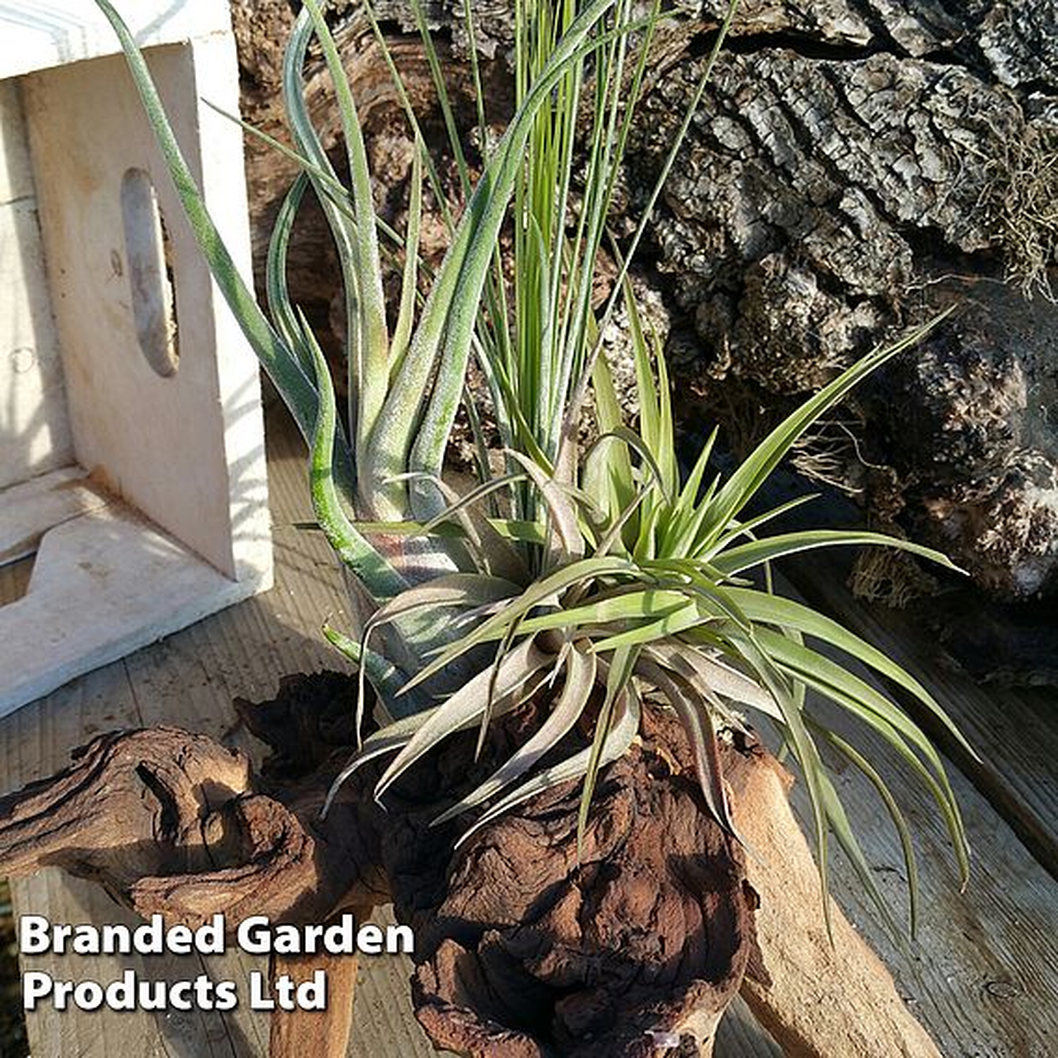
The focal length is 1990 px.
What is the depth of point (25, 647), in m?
0.799
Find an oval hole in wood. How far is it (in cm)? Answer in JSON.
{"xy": [149, 272], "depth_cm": 80.9}
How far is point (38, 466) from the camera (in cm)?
90.8
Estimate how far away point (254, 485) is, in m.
0.802
